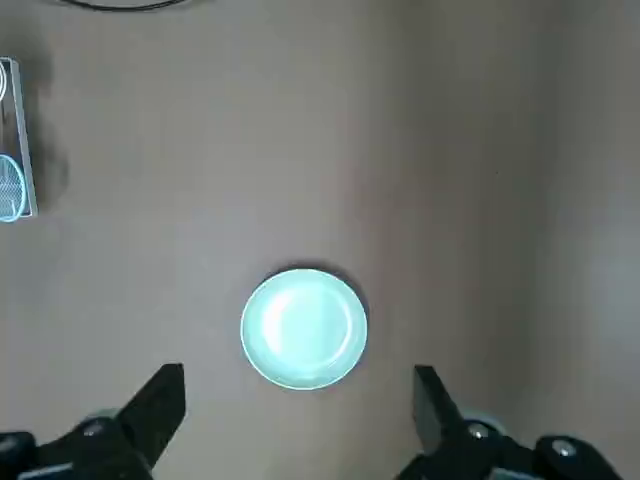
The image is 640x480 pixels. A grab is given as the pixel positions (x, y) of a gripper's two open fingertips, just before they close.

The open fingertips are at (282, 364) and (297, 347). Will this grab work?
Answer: No

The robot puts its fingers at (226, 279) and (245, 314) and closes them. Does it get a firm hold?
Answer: No

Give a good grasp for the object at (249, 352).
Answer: [[280, 256], [296, 293]]

